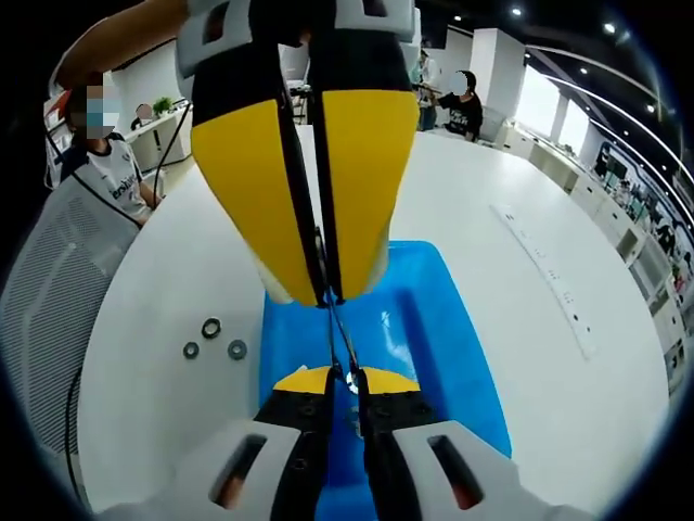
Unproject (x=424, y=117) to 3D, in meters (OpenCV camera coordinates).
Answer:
(0.828, -1.625, 2.044)

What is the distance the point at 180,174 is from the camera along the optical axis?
2.05 metres

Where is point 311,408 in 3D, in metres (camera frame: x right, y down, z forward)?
(-0.013, 0.051, 0.070)

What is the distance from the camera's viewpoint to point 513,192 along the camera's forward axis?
395 mm

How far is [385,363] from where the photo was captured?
154 mm

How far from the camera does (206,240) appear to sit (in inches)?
9.13

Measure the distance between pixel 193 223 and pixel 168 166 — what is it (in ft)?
11.18

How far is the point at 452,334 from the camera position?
0.13 m

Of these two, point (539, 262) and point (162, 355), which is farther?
point (539, 262)

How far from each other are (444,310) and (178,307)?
0.23 metres

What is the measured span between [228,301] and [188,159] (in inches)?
135.89

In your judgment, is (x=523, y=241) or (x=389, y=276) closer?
(x=389, y=276)

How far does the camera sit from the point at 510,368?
0.491ft

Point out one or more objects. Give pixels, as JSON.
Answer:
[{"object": "tweezers", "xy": [347, 339]}]

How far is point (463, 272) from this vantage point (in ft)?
0.73

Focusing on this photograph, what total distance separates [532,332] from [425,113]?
2.60 metres

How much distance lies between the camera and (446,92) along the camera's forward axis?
1.46 m

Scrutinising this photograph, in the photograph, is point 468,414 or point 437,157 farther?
point 437,157
